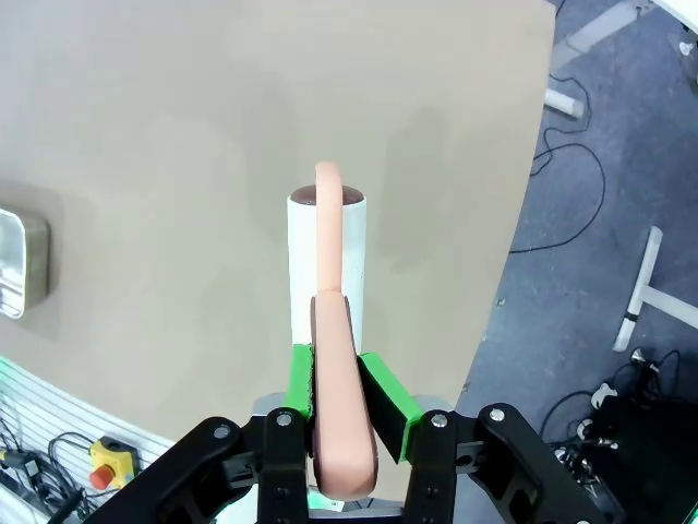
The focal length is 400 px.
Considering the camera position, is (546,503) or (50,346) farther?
(50,346)

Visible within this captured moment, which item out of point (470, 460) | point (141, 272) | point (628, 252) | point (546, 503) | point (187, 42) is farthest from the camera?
point (628, 252)

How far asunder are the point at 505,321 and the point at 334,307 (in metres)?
1.131

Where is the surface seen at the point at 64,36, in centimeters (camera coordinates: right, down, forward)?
(-36.3, -29.5, 34.4)

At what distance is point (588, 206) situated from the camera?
109.4 centimetres

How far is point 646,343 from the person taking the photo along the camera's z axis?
45.51 inches

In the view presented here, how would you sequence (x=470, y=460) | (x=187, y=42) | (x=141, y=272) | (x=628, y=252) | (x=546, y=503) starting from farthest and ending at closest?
(x=628, y=252) > (x=141, y=272) > (x=187, y=42) > (x=470, y=460) > (x=546, y=503)

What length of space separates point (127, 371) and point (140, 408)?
0.170 ft

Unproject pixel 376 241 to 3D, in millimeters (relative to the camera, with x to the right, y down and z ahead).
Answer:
(25, -26, 375)

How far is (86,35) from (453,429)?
53.8cm

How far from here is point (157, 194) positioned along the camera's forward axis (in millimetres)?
377

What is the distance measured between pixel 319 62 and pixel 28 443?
3.279 ft

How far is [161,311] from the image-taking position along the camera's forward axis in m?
0.399

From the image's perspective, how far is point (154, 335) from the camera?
15.95 inches

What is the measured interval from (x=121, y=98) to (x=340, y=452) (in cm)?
43.1

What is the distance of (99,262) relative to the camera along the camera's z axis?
39.4 centimetres

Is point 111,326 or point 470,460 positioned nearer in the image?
point 470,460

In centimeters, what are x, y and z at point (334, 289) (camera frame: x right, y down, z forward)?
(-0.7, 1.0, 18.0)

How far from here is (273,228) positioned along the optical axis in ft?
1.240

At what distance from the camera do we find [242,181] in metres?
0.371

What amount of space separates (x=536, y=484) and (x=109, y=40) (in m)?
0.528

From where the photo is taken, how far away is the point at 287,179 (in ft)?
1.209

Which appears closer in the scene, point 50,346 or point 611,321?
point 50,346
